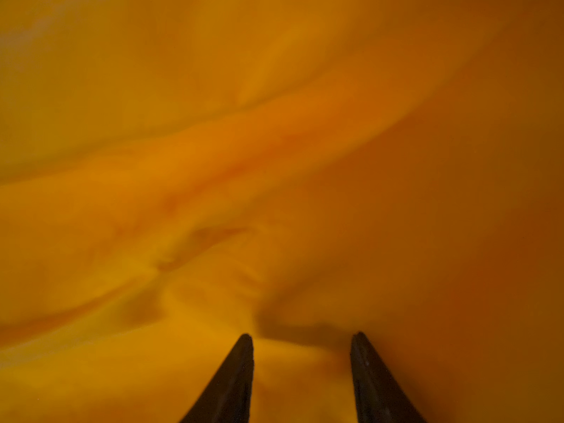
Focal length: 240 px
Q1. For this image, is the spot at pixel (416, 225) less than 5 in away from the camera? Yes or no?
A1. Yes.

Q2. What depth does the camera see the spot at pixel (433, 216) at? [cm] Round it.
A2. 8 cm.

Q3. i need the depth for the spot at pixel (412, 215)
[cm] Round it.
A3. 8 cm.

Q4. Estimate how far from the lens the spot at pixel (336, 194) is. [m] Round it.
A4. 0.09 m.

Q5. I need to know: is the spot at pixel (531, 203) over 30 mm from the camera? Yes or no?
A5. Yes.

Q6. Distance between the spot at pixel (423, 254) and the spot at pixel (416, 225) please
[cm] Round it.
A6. 1 cm.

